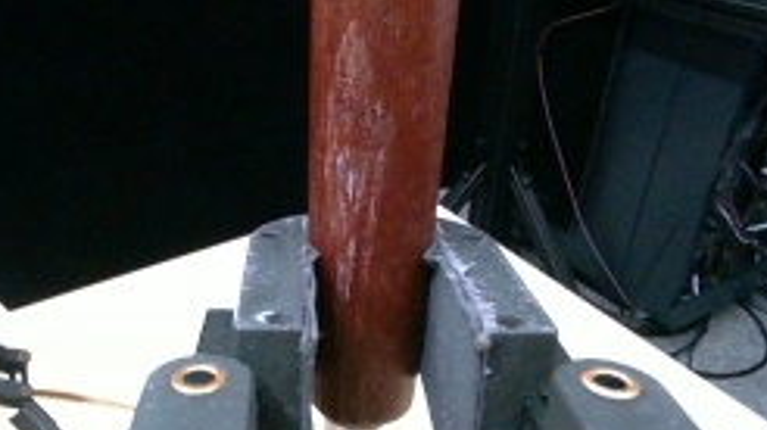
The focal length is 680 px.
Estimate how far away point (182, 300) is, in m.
0.600
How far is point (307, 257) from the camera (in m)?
0.091
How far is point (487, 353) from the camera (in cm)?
7.3
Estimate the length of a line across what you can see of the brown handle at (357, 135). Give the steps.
Real span: about 1.7 cm
Edge pixels: (308, 135), (442, 137)
Apparent span = sqrt((442 - 308)^2 + (137 - 135)^2) = 134 px
